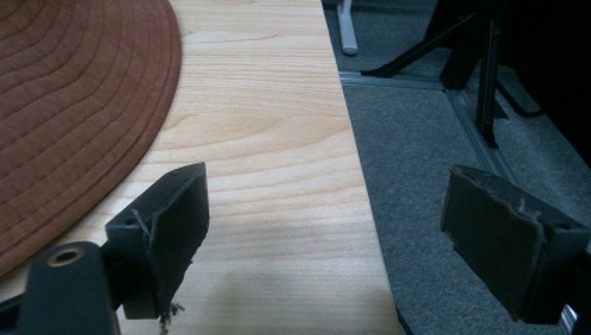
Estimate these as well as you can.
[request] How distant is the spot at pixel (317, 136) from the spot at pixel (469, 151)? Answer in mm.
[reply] 1076
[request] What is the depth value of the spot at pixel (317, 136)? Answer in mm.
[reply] 170
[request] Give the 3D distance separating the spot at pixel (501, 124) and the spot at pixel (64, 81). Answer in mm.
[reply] 1381
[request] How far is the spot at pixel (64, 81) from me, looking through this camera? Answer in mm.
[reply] 145
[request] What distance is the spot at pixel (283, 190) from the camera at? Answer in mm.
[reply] 144
